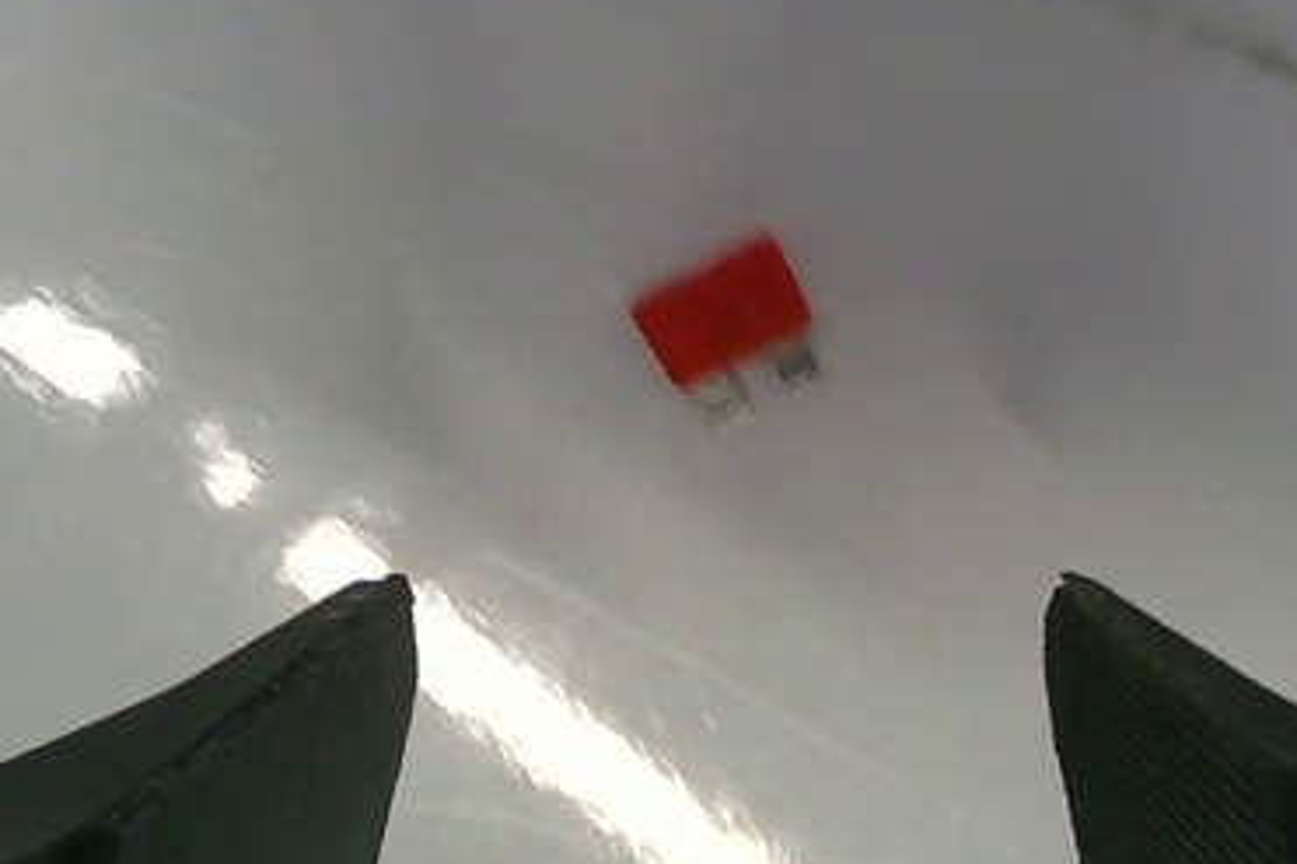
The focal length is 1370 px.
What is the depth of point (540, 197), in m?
0.16
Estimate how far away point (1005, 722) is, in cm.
18.2
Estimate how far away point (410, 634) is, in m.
0.15
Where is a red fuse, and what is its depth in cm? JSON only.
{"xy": [739, 313], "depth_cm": 16.4}
